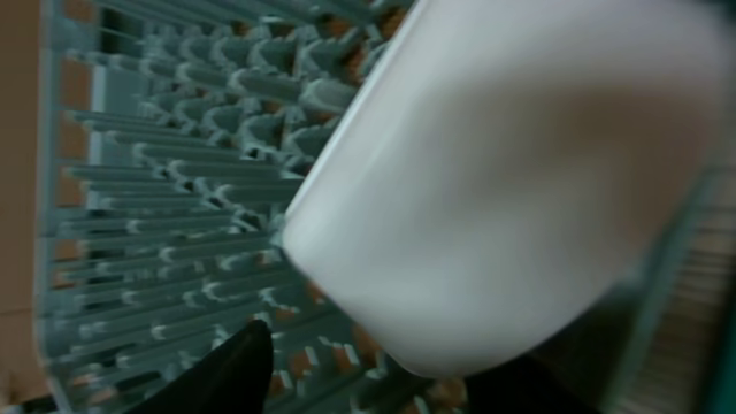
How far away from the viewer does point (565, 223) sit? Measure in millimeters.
Its depth is about 66 millimeters.

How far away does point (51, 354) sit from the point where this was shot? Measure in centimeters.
39.8 centimeters or so.

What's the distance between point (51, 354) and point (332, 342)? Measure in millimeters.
363 millimeters

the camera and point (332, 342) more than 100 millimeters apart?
Yes

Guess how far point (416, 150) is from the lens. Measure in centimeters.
Its depth is about 7.1 centimeters.

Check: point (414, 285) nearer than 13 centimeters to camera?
Yes

